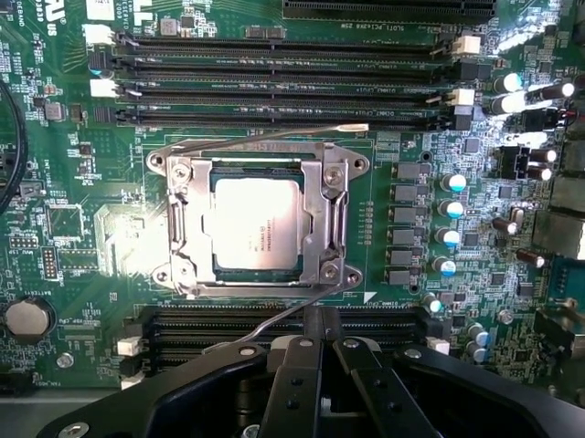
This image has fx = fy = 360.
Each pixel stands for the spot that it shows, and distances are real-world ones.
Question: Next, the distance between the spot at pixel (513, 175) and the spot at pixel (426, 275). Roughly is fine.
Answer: 0.06 meters

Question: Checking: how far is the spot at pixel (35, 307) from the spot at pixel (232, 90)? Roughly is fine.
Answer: 0.14 meters

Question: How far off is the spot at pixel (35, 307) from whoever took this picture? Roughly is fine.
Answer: 0.17 meters

